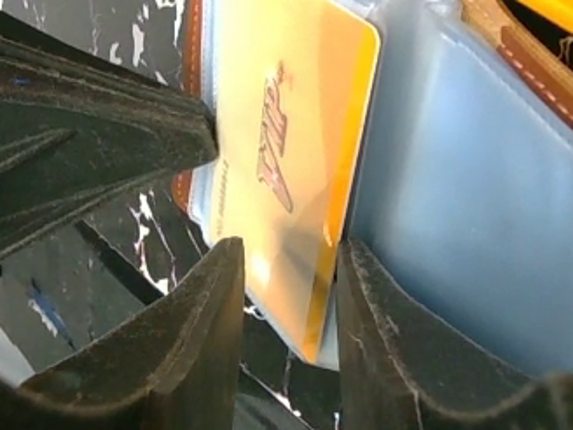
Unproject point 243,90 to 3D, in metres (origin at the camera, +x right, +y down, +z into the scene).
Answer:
(-0.010, -0.029, 0.157)

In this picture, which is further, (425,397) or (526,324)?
(526,324)

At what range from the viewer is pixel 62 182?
0.175 meters

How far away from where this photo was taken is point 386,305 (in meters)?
0.104

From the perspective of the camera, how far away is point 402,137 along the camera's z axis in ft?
0.408

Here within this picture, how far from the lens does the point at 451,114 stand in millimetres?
114

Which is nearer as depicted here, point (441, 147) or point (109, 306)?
point (441, 147)

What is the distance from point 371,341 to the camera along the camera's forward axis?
0.298ft

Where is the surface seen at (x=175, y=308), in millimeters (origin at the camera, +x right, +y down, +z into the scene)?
(-16, 14, 103)

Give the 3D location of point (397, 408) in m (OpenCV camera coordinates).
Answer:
(0.010, 0.018, 0.064)

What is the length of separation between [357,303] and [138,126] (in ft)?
0.271

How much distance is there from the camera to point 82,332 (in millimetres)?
331

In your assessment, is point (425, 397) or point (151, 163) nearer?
point (425, 397)

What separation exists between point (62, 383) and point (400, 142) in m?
0.075

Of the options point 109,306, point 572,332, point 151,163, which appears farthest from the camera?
point 109,306

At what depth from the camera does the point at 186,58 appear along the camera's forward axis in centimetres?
19.1

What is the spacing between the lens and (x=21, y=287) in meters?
0.389

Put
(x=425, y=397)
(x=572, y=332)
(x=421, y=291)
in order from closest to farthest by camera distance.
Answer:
(x=425, y=397)
(x=572, y=332)
(x=421, y=291)

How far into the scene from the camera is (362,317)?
10.0cm

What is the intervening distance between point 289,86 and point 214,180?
0.049m

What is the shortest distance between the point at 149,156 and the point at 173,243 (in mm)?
68

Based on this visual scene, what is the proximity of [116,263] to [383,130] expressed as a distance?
0.187 meters

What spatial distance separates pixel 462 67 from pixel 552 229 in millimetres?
29
